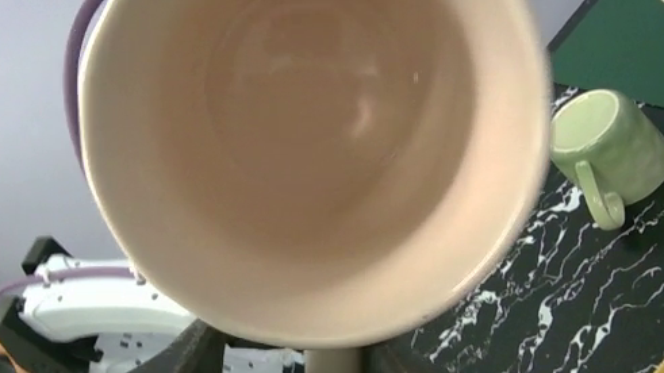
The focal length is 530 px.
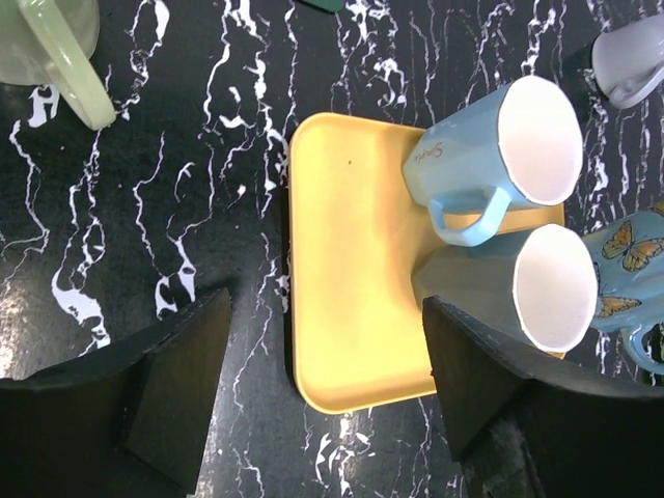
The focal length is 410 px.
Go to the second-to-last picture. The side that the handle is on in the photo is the right.
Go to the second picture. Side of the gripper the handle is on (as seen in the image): left
